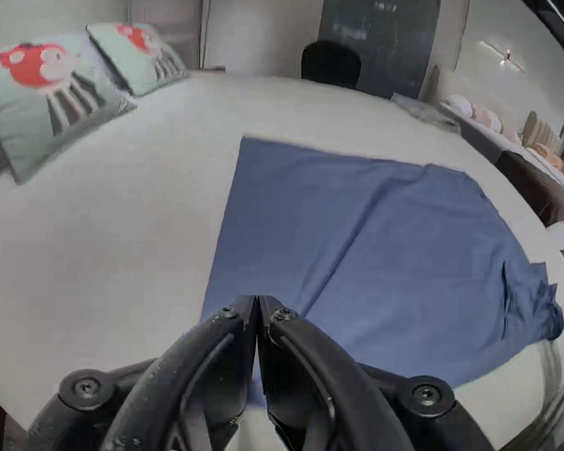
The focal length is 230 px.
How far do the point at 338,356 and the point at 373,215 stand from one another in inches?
11.39

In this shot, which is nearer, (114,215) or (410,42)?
(114,215)

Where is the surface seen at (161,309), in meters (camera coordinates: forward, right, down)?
(0.190, -0.110, 0.082)

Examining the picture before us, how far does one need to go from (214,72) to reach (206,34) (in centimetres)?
160.8

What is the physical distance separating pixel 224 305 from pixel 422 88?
334.5 cm

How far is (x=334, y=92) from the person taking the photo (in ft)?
3.17

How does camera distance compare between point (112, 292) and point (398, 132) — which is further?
point (398, 132)

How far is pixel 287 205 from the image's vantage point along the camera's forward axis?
0.32 metres

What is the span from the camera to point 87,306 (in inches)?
6.65

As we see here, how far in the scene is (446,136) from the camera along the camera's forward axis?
2.639ft

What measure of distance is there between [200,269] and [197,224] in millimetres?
65

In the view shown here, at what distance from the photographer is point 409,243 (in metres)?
0.30

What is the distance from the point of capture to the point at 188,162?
362 mm

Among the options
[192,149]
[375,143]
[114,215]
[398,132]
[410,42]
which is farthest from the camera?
[410,42]

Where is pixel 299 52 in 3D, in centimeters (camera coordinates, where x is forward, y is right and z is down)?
(208.9, 23.9, -191.0)

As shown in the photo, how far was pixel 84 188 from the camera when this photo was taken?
27.5 centimetres

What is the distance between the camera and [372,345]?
0.20 metres

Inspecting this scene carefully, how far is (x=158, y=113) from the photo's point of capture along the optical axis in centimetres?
51.6

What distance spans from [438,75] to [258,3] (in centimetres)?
226.1

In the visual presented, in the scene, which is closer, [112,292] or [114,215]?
[112,292]

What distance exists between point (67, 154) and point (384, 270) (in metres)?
0.61

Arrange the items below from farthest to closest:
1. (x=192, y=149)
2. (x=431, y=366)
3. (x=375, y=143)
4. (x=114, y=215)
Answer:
(x=375, y=143) → (x=192, y=149) → (x=114, y=215) → (x=431, y=366)

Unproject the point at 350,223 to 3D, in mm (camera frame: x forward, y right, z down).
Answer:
(309, 93, -2)
